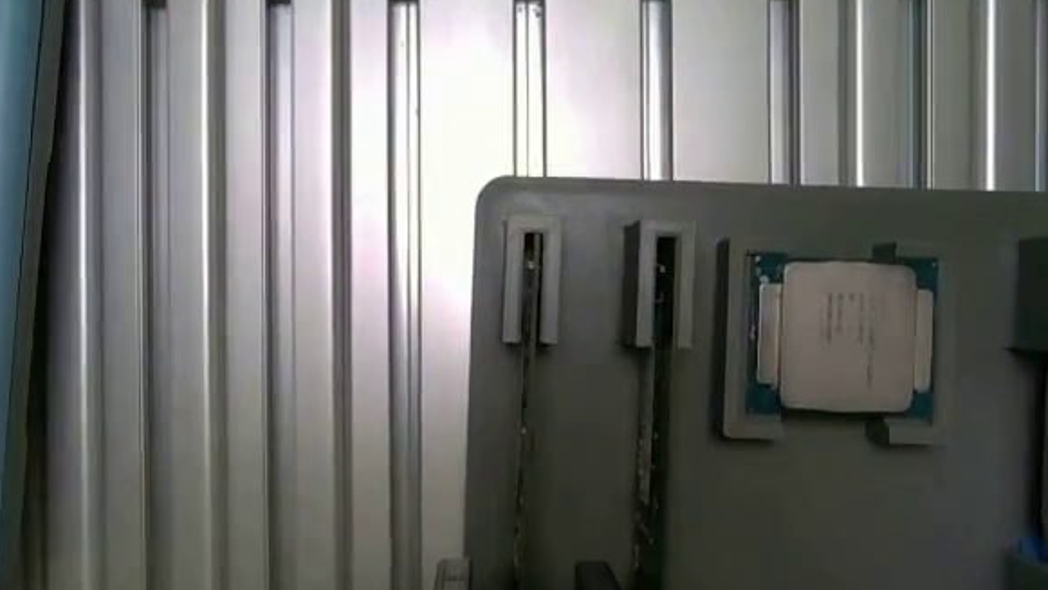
Across, is the processor chip bigger than 9 cm? Write 1 for yes and 0 for no.
0

How far back from the lens is the ram? I need it in cm. A rough figure will do.
21 cm.

